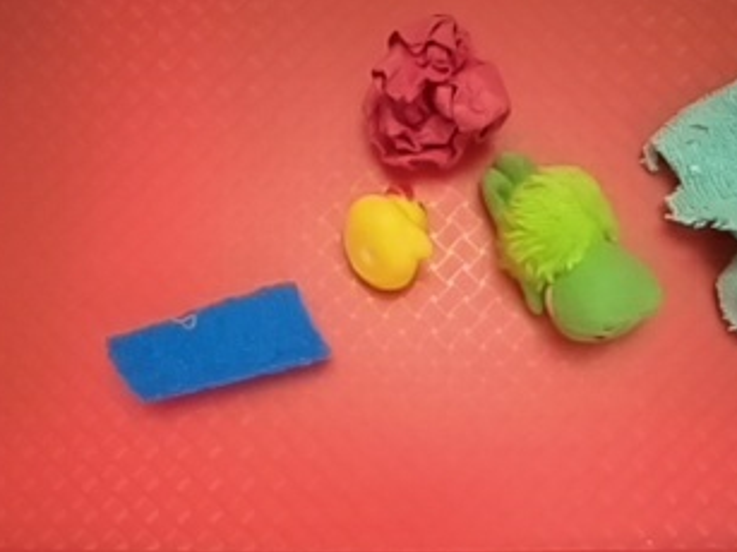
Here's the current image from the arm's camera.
depth to the dark red fabric rosette seen at 430,92 - 283 millimeters
the red tray seen at 418,538 z distance from camera - 277 millimeters
the blue sponge block seen at 217,344 distance from viewpoint - 281 millimeters
the green plush toy seen at 567,255 distance to camera - 266 millimeters
distance camera to the yellow duck seen at 387,241 - 282 millimeters
camera-to-surface at 548,142 distance - 306 millimeters
measured distance the dark red fabric rosette seen at 430,92 to the blue sponge block seen at 217,344 - 114 millimeters
